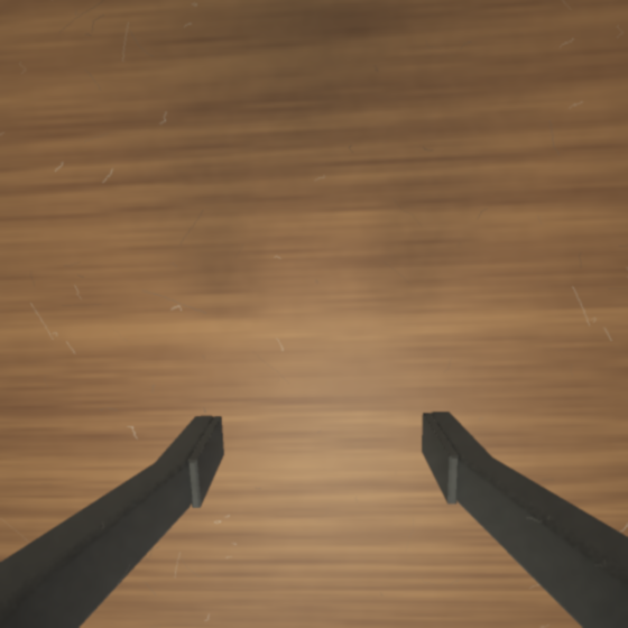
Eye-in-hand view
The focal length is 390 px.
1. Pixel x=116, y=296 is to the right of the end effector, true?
no
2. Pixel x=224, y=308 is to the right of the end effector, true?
no
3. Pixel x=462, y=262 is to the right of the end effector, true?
yes
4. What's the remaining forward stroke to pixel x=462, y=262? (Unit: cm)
6.5 centimeters
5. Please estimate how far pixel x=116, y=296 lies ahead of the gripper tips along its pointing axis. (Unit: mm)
70 millimeters
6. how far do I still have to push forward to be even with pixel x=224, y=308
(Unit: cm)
6.8 centimeters
